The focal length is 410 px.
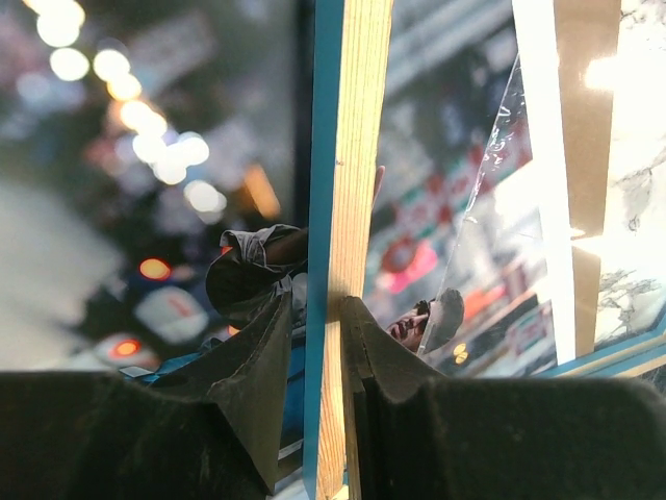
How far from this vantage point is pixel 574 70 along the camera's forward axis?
0.559 feet

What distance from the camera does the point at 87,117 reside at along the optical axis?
111 mm

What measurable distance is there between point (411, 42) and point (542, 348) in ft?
0.742

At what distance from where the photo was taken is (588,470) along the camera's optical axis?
0.097ft

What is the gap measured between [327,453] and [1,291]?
0.165 meters

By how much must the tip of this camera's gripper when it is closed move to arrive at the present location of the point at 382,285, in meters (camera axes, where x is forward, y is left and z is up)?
(0.036, -0.027, 0.005)

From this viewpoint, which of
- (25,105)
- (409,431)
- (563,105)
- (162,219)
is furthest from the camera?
(563,105)

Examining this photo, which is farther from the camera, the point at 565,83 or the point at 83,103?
the point at 565,83

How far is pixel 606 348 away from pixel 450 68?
0.288 m

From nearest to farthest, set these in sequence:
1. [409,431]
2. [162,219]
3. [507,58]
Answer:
[409,431]
[162,219]
[507,58]

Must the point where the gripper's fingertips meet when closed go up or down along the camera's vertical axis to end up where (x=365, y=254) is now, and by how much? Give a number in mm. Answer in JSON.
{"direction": "up", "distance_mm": 19}

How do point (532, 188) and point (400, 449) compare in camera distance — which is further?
point (532, 188)

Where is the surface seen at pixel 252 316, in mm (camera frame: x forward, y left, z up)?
(162, 33, -24)

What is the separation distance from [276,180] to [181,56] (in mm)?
46

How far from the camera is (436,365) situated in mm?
233

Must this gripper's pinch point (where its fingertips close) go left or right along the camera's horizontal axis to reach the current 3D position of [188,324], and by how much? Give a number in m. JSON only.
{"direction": "left", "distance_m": 0.049}

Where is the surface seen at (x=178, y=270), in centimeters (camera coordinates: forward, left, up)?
(14.0, 5.4, -0.5)

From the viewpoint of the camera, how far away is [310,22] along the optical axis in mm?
124

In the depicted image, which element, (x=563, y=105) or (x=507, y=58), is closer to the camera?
(x=507, y=58)

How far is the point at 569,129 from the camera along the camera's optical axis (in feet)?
0.613

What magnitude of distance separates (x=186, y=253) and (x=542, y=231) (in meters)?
0.178

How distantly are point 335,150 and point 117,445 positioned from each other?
0.114m

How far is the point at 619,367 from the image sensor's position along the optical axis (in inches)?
13.25

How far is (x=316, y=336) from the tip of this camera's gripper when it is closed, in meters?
0.034

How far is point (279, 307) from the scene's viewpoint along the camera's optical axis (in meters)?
0.128

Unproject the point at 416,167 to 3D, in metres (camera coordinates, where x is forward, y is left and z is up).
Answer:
(0.161, -0.032, 0.035)

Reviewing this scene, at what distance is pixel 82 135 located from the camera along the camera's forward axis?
0.368ft
